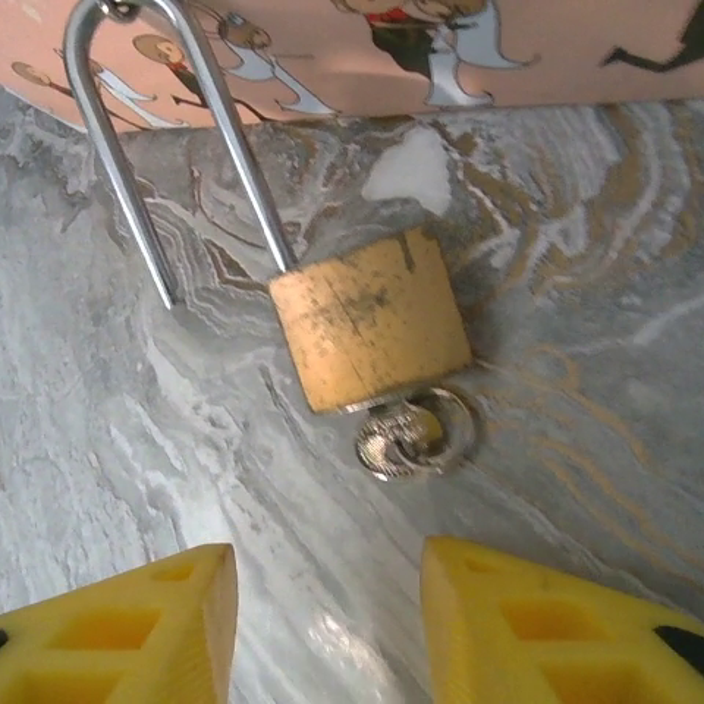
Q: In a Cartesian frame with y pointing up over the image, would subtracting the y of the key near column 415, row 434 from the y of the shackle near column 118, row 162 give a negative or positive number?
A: positive
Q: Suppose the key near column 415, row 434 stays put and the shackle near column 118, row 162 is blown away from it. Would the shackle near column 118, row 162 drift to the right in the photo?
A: no
